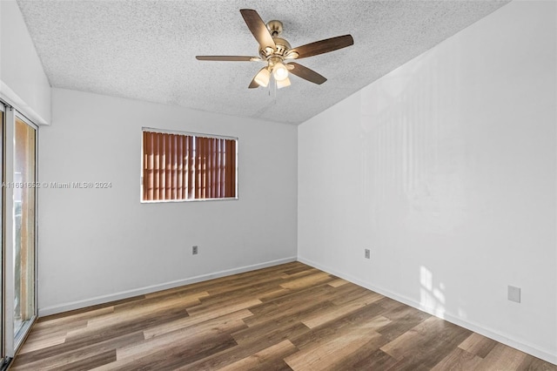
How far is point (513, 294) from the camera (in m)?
2.25
